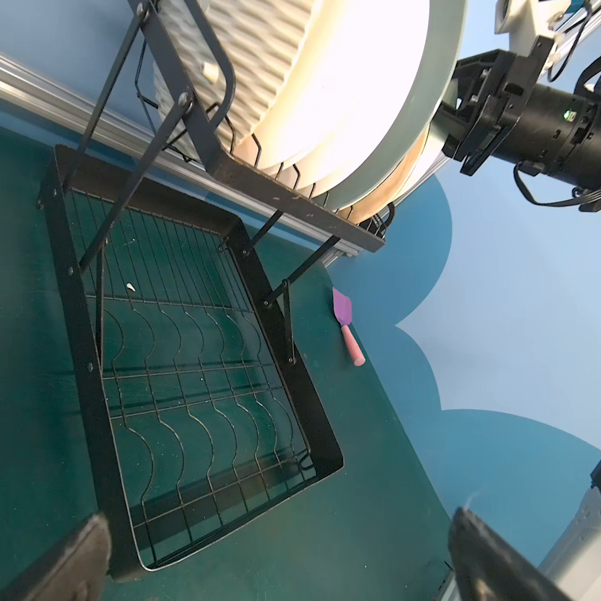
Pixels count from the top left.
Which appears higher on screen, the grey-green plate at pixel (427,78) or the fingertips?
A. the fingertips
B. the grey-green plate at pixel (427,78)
B
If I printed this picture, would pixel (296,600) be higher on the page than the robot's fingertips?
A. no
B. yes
A
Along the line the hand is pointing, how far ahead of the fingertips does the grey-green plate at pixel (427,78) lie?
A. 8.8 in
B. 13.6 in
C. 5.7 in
A
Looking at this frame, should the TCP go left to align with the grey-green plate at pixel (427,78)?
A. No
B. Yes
A
